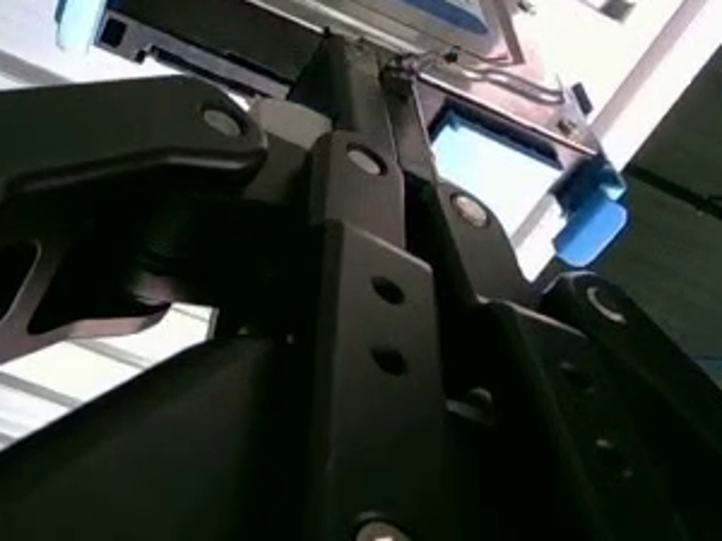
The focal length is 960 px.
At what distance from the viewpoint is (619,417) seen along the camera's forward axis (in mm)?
93

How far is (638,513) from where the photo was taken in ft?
0.269

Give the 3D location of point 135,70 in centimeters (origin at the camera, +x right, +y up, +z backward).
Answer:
(-8.4, 7.4, -34.3)

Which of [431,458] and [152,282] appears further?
[152,282]

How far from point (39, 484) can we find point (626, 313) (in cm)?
8.0

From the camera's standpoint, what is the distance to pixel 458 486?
0.077 m

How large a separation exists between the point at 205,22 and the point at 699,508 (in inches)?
4.59

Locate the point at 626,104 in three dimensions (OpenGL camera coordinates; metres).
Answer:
(0.100, 0.063, -0.364)

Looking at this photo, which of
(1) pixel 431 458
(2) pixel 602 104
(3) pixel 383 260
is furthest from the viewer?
(2) pixel 602 104

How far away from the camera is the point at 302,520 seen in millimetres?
68

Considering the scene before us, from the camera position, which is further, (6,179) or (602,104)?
(602,104)

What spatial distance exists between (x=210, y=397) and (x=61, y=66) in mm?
292

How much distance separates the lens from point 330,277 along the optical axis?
9.2 centimetres

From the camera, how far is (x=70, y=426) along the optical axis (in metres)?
0.073

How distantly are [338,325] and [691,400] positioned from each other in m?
0.048

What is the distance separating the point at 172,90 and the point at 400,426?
2.10 inches

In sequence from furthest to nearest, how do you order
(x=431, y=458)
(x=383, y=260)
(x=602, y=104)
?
(x=602, y=104) > (x=383, y=260) > (x=431, y=458)

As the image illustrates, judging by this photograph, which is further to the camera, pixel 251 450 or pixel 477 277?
pixel 477 277

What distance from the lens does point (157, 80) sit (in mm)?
111

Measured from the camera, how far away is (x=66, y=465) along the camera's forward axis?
0.226ft

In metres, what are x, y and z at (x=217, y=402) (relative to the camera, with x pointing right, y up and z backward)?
(-0.012, -0.011, -0.082)

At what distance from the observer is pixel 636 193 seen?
1.362 m

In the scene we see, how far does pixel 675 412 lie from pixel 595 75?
0.872 ft
